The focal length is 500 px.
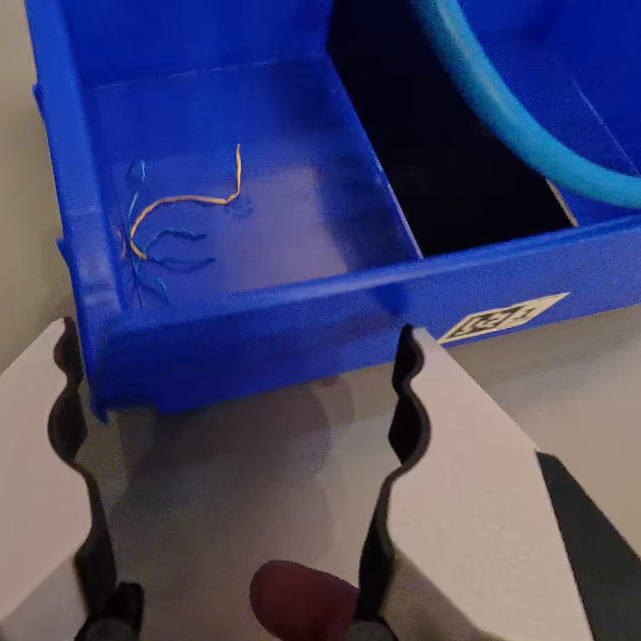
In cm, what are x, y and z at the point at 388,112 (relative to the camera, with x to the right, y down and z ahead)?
(2.6, -9.0, 23.9)

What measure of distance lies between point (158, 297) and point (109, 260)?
0.07 meters

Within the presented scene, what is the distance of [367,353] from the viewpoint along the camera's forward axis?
176 millimetres

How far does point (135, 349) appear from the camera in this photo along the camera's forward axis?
0.12m

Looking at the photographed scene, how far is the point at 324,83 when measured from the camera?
285 millimetres

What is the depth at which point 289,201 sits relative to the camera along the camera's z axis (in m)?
0.24

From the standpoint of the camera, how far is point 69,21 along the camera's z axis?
0.22 m

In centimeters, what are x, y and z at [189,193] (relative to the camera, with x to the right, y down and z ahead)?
(-6.4, -5.9, 23.5)

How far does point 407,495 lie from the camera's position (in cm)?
7.9

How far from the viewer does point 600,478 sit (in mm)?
214

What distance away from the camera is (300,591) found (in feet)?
0.46

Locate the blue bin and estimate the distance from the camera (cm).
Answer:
[286,310], 12.3 cm
